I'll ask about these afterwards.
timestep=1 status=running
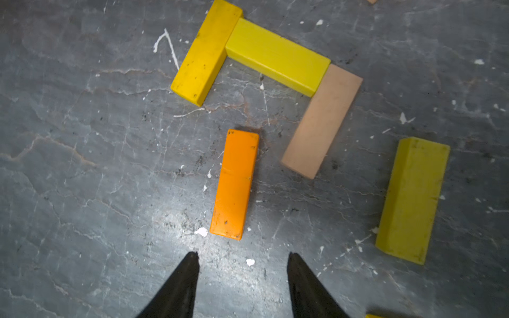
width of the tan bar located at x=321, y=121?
1.2 in
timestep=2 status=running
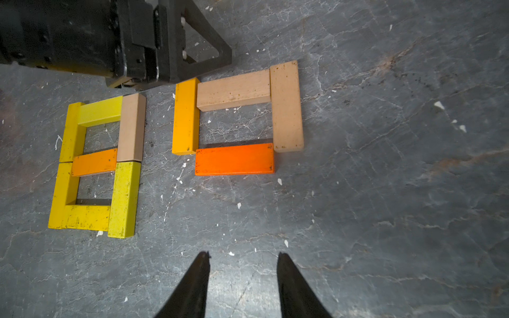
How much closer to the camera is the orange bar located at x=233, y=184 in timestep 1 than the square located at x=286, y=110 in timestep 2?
1.2 in
